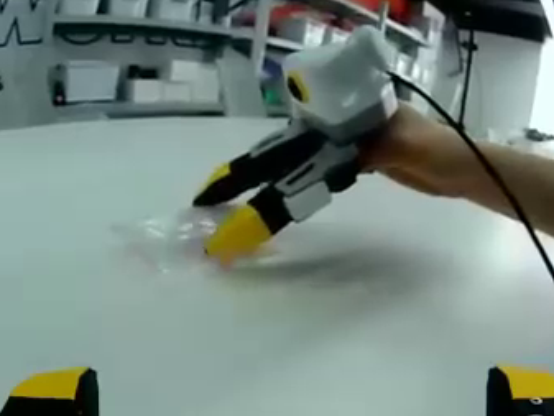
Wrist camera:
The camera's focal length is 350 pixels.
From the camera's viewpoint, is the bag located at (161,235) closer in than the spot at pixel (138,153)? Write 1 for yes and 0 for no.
1

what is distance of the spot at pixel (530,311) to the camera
Its depth is about 24.0 cm.

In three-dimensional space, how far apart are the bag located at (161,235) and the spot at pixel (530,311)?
They're about 34.3 cm apart.

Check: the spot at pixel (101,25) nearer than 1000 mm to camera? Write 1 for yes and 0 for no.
0

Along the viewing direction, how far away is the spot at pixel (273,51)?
301.0 cm from the camera.

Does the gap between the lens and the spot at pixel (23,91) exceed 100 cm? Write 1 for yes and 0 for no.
1

